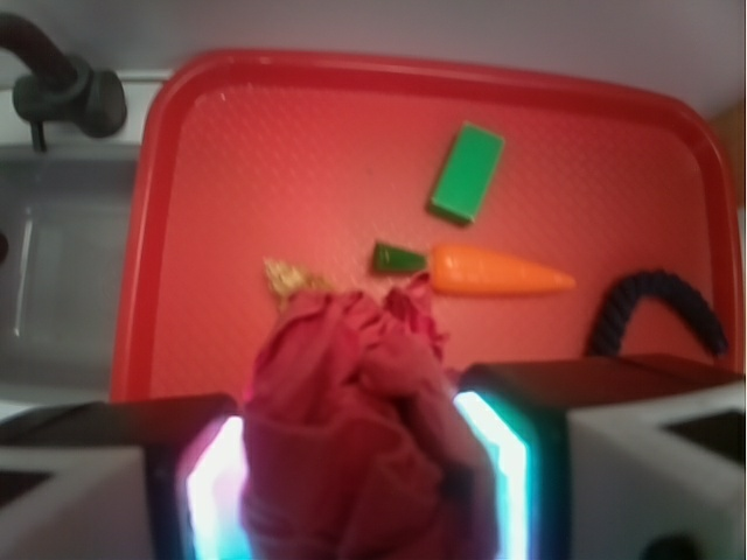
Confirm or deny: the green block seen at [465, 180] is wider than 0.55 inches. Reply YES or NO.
YES
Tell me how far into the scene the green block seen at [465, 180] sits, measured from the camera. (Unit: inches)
9 inches
